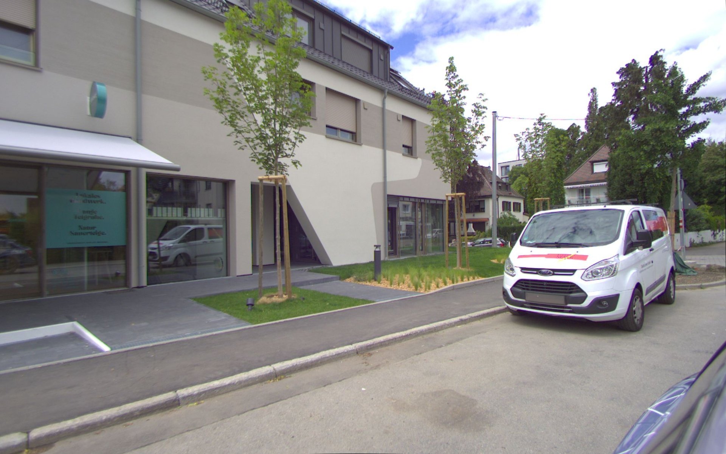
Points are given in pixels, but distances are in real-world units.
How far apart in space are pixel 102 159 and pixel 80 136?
2249mm

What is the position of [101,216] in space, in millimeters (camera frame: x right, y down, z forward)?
(-5749, -128, 8411)

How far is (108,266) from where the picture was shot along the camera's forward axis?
9677 millimetres

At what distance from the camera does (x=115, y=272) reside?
964 centimetres

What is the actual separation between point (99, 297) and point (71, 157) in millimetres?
3295

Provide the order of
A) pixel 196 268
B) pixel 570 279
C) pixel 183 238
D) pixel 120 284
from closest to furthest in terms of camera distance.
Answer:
1. pixel 570 279
2. pixel 120 284
3. pixel 196 268
4. pixel 183 238

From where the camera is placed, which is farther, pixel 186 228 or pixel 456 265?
pixel 186 228

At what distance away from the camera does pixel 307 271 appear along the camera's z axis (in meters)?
11.3

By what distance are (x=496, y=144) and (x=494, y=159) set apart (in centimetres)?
91

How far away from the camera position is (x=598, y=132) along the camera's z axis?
67962mm

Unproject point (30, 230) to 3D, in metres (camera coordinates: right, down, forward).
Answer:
(-6.70, 0.15, 7.67)

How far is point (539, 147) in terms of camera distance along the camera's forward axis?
17.2 meters

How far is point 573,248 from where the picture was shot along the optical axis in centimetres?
586

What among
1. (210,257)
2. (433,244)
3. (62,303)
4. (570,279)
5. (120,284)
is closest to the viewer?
(570,279)

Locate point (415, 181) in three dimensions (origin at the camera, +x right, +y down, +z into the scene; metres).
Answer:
(2.65, -1.85, 17.32)

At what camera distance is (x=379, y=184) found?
15.4 meters

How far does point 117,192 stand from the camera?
28.5 ft

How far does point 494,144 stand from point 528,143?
6685 mm

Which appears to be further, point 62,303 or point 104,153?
point 62,303

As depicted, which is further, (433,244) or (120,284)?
(433,244)

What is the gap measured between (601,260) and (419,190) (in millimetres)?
12121

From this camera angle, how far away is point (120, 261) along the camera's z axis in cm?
933

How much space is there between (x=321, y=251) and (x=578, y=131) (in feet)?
248
